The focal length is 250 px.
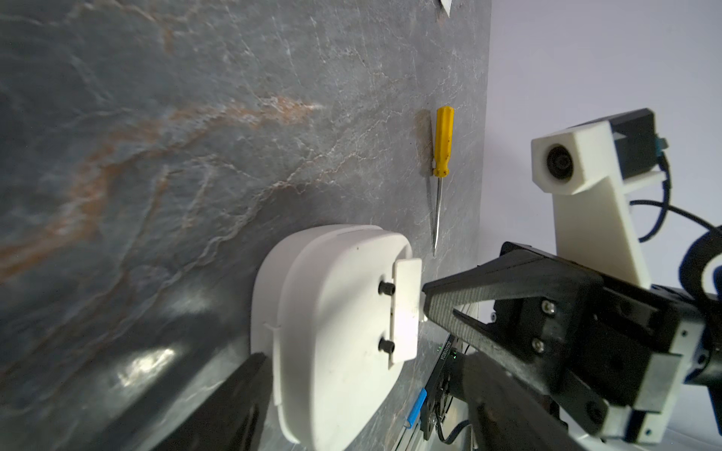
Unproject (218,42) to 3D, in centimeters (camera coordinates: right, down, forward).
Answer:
(-5.2, -6.0, 9.1)

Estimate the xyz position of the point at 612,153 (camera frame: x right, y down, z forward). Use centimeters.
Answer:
(11.2, -2.9, 11.5)

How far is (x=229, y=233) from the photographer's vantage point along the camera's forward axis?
0.100 metres

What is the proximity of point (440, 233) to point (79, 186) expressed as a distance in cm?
32.2

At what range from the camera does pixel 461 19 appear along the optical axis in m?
0.325

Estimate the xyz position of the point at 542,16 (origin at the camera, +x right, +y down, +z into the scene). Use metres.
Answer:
(0.332, -0.361, 0.472)

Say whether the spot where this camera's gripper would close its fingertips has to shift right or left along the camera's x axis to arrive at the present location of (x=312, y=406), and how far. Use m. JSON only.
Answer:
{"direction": "left", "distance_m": 0.019}

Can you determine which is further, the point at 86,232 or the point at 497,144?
the point at 497,144

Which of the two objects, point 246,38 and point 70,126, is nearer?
point 70,126

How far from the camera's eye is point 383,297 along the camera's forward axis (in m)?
0.124

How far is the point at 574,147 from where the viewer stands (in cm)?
11.7

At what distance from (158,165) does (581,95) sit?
0.639 meters

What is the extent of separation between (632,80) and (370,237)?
60.4cm

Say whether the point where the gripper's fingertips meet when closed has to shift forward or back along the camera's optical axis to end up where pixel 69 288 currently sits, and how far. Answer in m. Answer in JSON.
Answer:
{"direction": "back", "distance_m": 0.029}

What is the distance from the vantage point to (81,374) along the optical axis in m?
0.069

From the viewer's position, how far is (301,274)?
9.9 centimetres

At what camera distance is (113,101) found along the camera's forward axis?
2.76 inches

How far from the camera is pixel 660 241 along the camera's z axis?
447mm

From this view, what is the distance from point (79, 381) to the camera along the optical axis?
69 millimetres

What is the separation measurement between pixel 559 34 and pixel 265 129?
609 millimetres

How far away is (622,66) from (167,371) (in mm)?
690

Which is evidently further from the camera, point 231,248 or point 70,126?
point 231,248

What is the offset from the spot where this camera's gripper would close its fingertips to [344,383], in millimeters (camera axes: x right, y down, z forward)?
(-8, 12, 9)

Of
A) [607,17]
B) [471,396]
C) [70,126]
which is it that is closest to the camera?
[70,126]

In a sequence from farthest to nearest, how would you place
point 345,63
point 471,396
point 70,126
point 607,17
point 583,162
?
point 607,17 > point 345,63 > point 583,162 > point 471,396 > point 70,126

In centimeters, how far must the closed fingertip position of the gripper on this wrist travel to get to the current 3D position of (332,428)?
3.0

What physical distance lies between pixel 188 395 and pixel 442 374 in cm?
35.7
